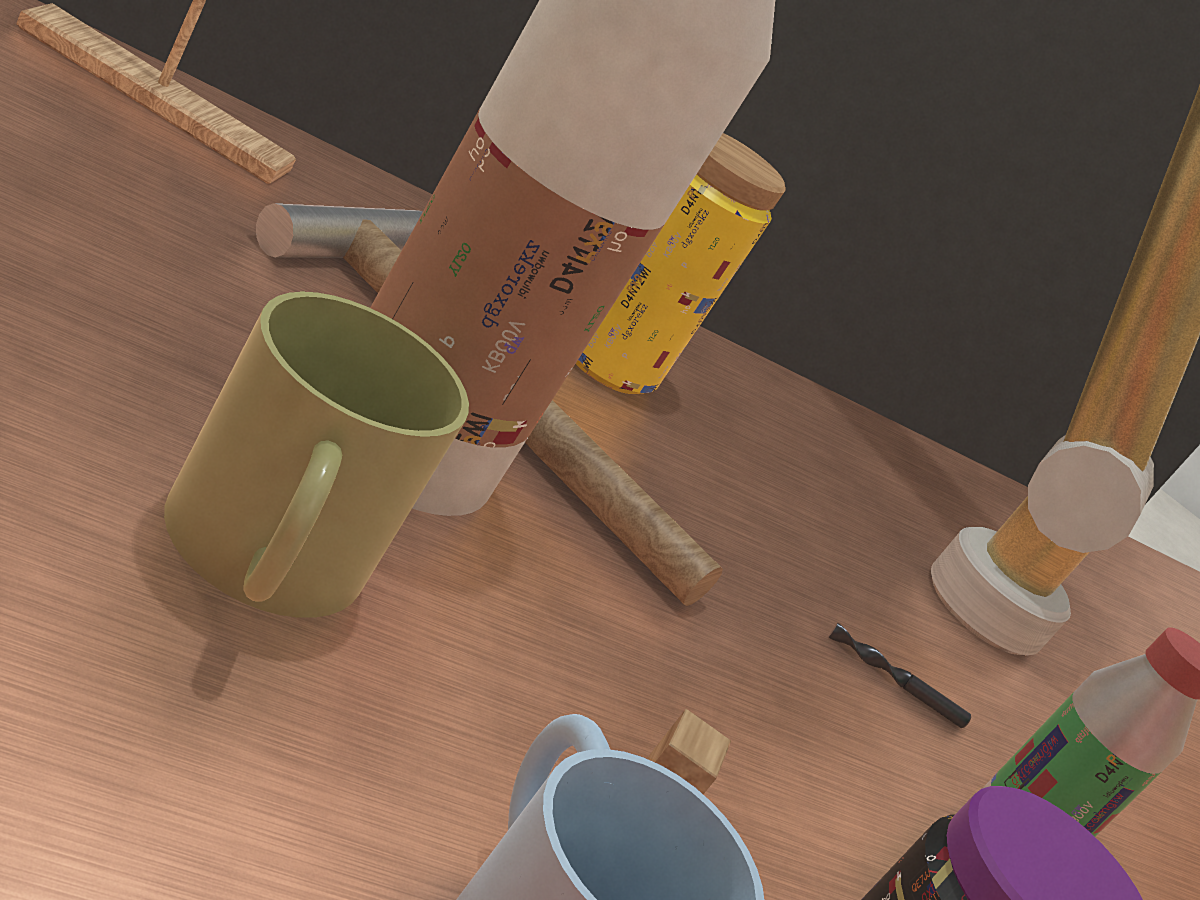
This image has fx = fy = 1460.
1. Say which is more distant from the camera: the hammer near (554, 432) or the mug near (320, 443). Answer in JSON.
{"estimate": "hammer"}
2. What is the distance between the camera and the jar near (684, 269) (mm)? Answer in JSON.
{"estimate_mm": 788}
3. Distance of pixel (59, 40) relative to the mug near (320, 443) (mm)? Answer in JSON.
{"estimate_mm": 426}
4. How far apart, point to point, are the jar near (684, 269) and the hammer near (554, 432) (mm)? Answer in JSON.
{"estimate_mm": 139}
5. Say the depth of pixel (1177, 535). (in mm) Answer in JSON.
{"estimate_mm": 3445}
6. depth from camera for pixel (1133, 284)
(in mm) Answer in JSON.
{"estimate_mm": 772}
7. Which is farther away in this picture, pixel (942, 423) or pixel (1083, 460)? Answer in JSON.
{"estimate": "pixel (942, 423)"}
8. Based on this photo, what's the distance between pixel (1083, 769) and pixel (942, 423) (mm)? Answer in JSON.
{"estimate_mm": 762}
